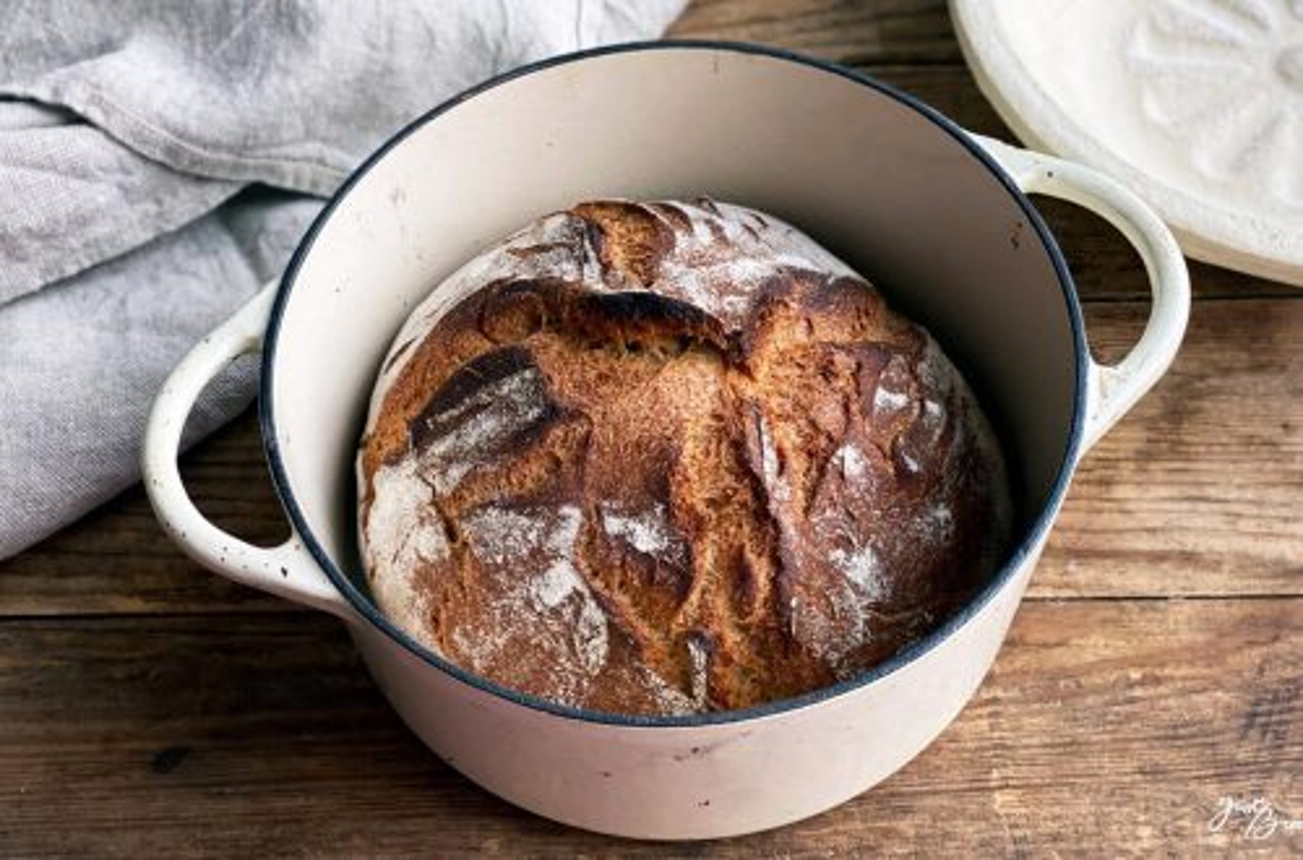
What distance separates the cream enameled pot near [676, 152] from the camera in cm? Round it.
82 centimeters
Say the depth of the round bread loaf near [671, 467]. Give it in cm. Round it.
71 centimeters
Tell me the distance between the camera and the pot handle near [178, 501]. Give it in cm. Round it.
68 centimeters
distance camera the surface at [303, 181]
Give it in cm. Round it.
86 centimeters
Report the depth value at the surface at [407, 423]. Give it in cm. Round it.
74 centimeters
